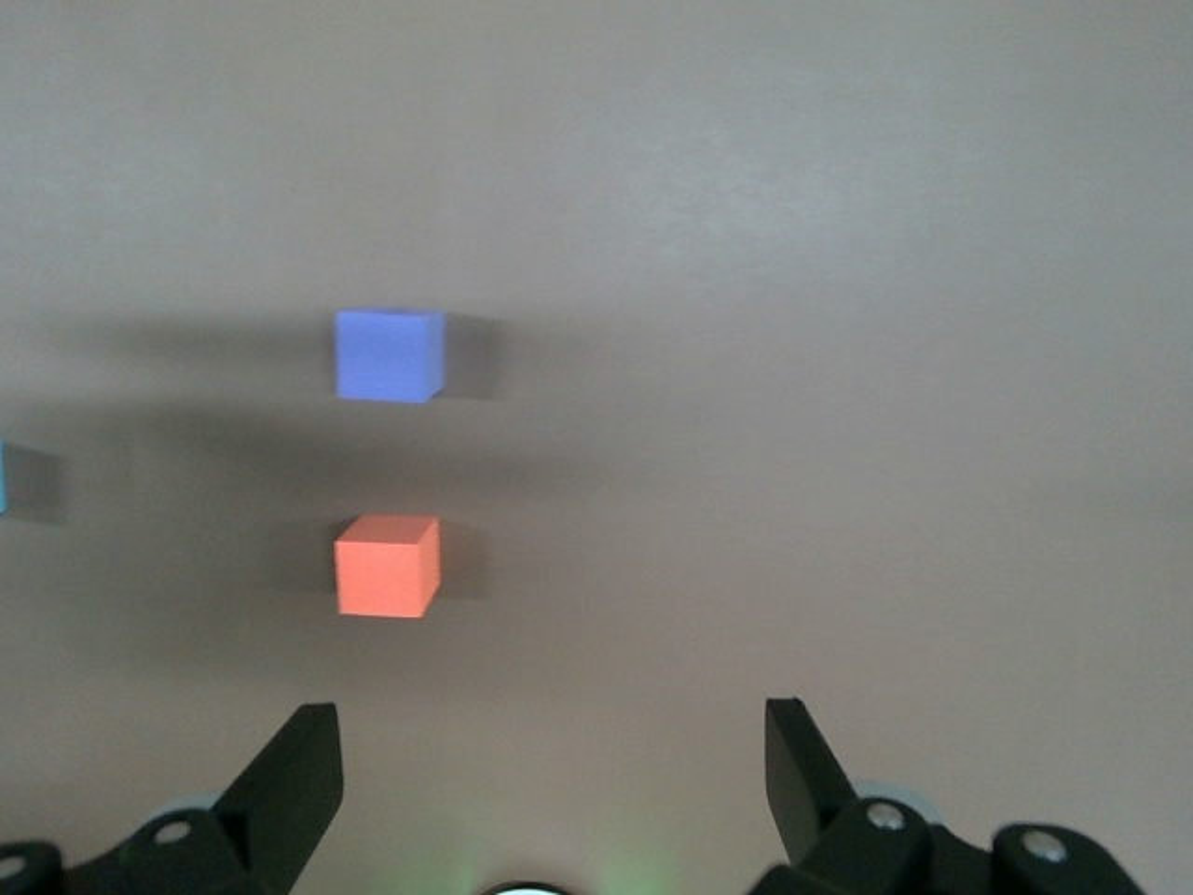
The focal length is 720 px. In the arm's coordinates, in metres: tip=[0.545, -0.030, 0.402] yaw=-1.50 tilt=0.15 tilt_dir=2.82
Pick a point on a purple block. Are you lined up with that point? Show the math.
Purple block: pixel (390, 355)
Going straight down, the gripper lands at: (611, 394)
Offset right in the picture ≈ -0.149 m
Offset up in the picture ≈ 0.040 m
Picture right, in the arm's axes = (cos(yaw), sin(yaw)) = (cos(-1.50), sin(-1.50)) = (0.071, -0.997)
Picture up, in the arm's axes = (-sin(yaw), cos(yaw)) = (0.997, 0.071)
Move = offset right · picture right + offset up · picture up = -0.149 · (0.071, -0.997) + 0.040 · (0.997, 0.071) = (0.029, 0.151) m
New position = tip + move = (0.545, -0.030) + (0.029, 0.151) = (0.574, 0.121) m
Length of the move = √(0.029² + 0.151²) = 0.154 m
Lined up (within 0.02 m)? 0.154 ≥ 0.02, so no
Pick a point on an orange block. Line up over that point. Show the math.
Orange block: pixel (386, 565)
Going straight down, the gripper lands at: (611, 394)
Offset right in the picture ≈ -0.167 m
Offset up in the picture ≈ -0.118 m
Picture right, in the arm's axes = (cos(yaw), sin(yaw)) = (cos(-1.50), sin(-1.50)) = (0.071, -0.997)
Picture up, in the arm's axes = (-sin(yaw), cos(yaw)) = (0.997, 0.071)
Move = offset right · picture right + offset up · picture up = -0.167 · (0.071, -0.997) + (-0.118) · (0.997, 0.071) = (-0.130, 0.158) m
New position = tip + move = (0.545, -0.030) + (-0.130, 0.158) = (0.415, 0.128) m
Length of the move = √((-0.130)² + 0.158²) = 0.205 m
Lined up already (within 0.02 m)? 0.205 ≥ 0.02, so no
